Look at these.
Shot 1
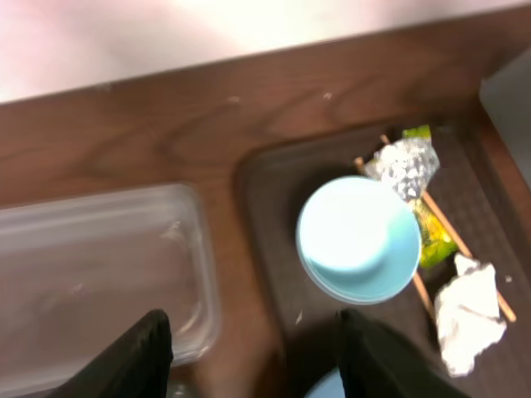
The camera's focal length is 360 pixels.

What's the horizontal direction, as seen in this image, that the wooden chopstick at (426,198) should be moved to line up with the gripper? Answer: left
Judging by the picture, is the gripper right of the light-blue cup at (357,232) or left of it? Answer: left
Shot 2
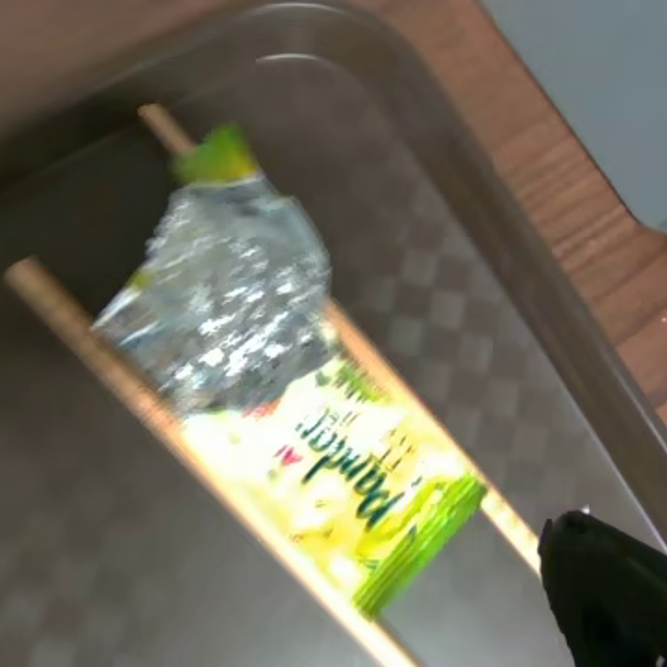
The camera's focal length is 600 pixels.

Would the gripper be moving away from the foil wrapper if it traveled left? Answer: no
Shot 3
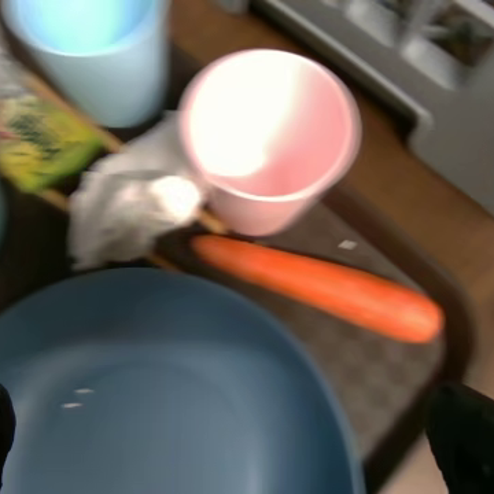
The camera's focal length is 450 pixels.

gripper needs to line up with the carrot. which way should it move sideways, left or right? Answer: right
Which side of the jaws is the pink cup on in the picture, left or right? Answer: right
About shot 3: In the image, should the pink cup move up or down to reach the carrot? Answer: down
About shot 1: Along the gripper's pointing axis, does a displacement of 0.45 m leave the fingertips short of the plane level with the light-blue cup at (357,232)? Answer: no
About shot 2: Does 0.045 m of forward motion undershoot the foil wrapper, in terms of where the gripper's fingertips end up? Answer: yes
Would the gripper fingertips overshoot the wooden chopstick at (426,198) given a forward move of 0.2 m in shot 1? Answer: no
